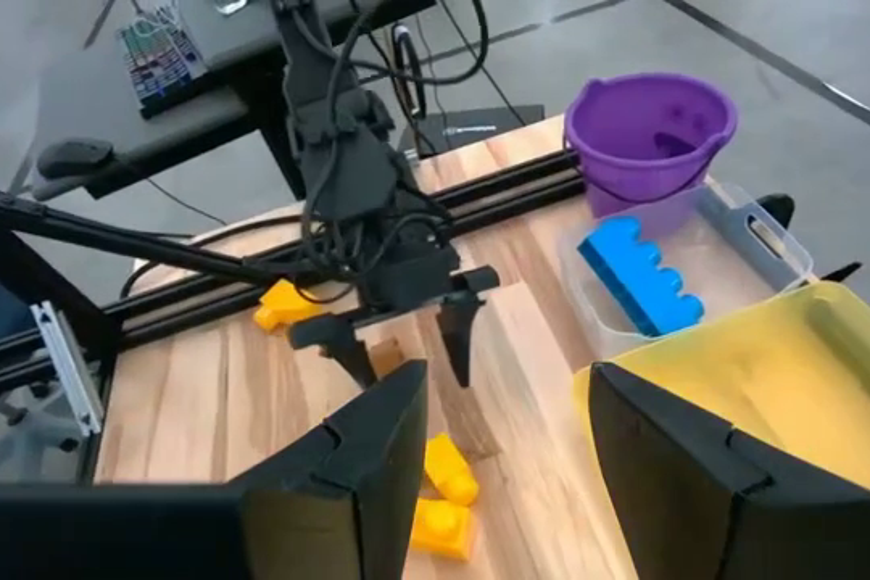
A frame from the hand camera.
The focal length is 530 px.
how far sideways is the small blue brick at (x=624, y=258) from the tool tip
=> 5.9 inches right to line up with the small blue brick at (x=624, y=258).
how far ahead of the gripper tips is the small blue brick at (x=624, y=258) along its axis
=> Approx. 15.8 inches.
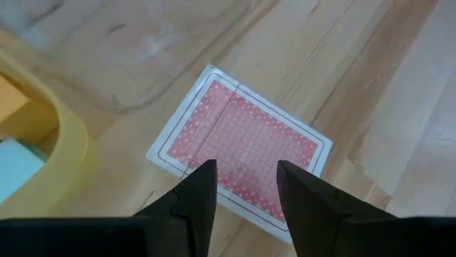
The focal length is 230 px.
how far sideways is the pink-backed card at (x=229, y=127) from the tool tip
=> 0.4 inches left to line up with the pink-backed card at (x=229, y=127).
how far ahead of the gripper tips is the pink-backed card at (x=229, y=127) along its axis
=> Approx. 1.9 inches.
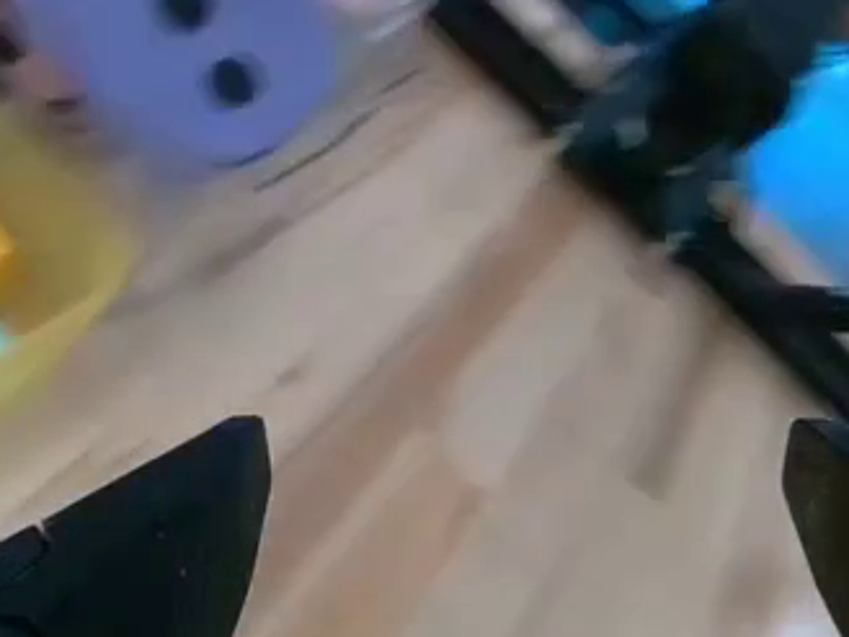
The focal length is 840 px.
how far sideways is the purple die at (x=176, y=16) from the tool tip
=> 3.9 inches left to line up with the purple die at (x=176, y=16).
how far ahead of the gripper tips is the purple die at (x=176, y=16) along its axis
=> Approx. 6.7 inches.
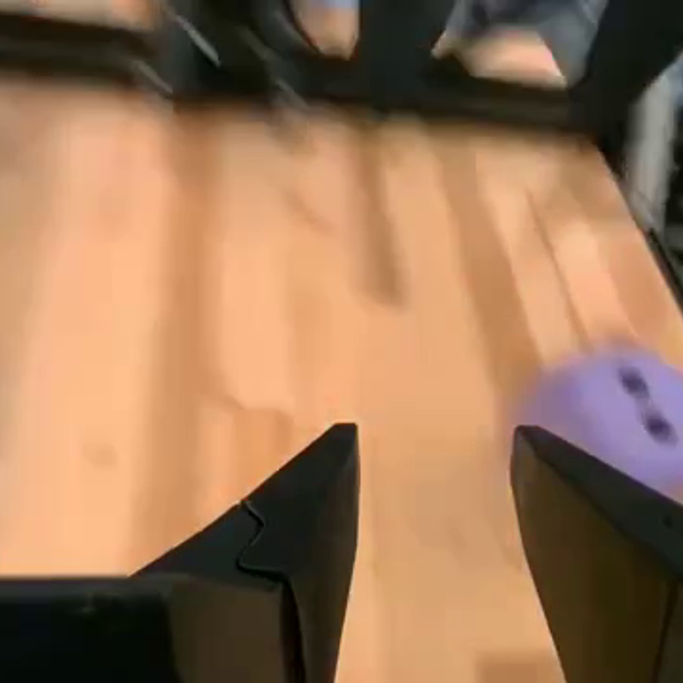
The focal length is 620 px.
how far sideways is the purple die at (x=615, y=401) from the tool tip
=> 4.3 inches right to line up with the purple die at (x=615, y=401).
how far ahead of the gripper tips is the purple die at (x=615, y=401) along its axis
=> Approx. 7.9 inches.
